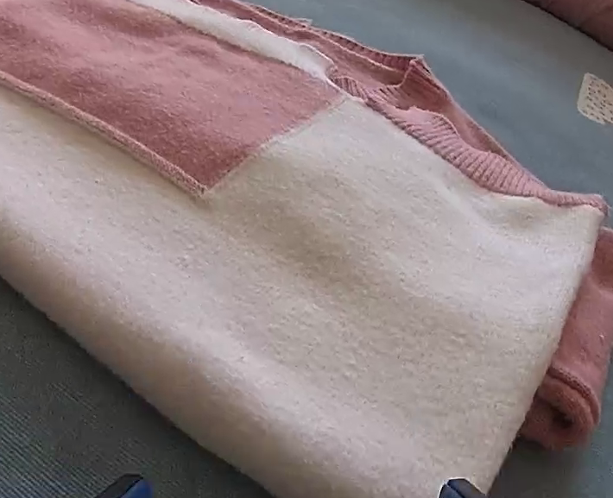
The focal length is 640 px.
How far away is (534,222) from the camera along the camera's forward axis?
27.5 centimetres

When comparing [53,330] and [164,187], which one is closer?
[53,330]

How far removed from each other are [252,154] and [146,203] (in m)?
0.05

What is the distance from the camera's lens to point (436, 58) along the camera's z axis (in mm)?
476

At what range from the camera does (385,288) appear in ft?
0.72

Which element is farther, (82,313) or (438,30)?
(438,30)

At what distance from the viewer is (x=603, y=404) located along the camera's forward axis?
0.814 feet

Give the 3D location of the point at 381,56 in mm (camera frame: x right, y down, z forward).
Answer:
(49, -130, 417)

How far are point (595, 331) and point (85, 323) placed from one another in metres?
0.19

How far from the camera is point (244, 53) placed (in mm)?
332

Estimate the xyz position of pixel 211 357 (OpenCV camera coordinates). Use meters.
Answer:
(-0.027, 0.030, 0.177)

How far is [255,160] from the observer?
10.06 inches

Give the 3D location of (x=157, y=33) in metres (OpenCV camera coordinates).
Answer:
(-0.080, -0.119, 0.333)

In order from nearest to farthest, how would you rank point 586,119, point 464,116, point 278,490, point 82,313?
1. point 278,490
2. point 82,313
3. point 464,116
4. point 586,119

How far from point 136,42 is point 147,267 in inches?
6.75

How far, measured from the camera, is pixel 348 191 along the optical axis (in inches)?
10.09

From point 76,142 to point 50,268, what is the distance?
7.4 centimetres

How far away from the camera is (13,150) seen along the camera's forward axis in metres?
0.23

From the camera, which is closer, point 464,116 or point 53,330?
point 53,330

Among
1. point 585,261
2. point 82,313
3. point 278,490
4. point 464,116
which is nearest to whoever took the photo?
point 278,490

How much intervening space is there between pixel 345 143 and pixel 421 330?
108 millimetres

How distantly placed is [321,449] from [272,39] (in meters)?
0.26

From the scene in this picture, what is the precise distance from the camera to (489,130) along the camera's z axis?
1.333ft
